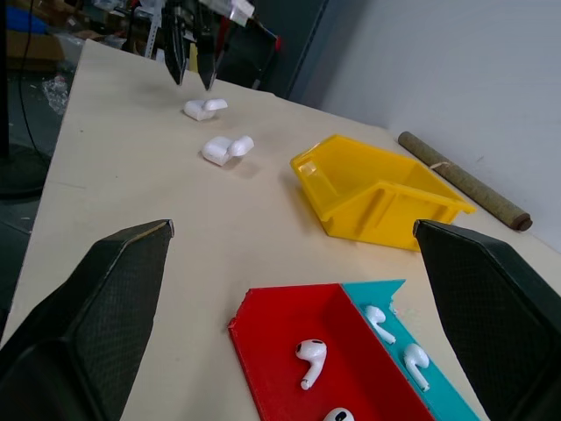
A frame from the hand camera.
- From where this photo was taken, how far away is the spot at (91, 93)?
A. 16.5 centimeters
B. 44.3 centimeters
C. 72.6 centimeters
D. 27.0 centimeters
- B.
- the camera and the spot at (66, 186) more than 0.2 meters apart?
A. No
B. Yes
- B.
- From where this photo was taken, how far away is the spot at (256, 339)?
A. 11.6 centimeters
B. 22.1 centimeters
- B.
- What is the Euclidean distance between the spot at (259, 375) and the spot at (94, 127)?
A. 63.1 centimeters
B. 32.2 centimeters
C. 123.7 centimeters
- B.
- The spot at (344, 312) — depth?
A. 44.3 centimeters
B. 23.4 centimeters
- B.
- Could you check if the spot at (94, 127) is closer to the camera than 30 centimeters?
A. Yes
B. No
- B.
